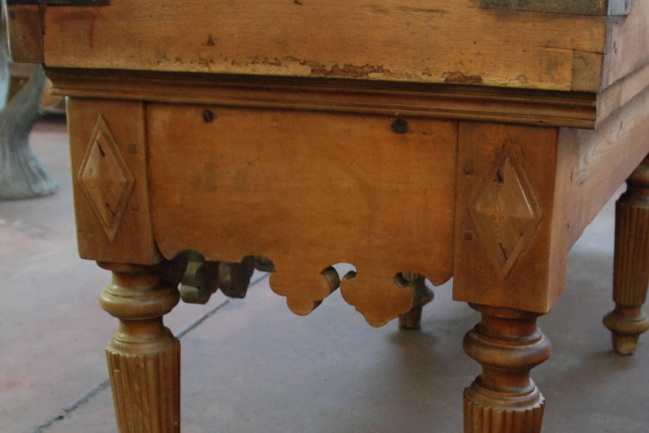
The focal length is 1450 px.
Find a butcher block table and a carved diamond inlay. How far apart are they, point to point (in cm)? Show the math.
Butcher block table: at (368, 152), depth ≈ 191.7 cm
Carved diamond inlay: at (506, 211), depth ≈ 185.5 cm
Gap in the image plane ≈ 19.5 cm
Depth gap = 191.7 − 185.5 = 6.2 cm
Straight-line distance = √(gap in the image plane² + depth gap²) = √(19.5² + 6.2²) = 20.5 cm
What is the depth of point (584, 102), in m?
1.776
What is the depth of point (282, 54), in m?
1.864
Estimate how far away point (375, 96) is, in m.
1.876
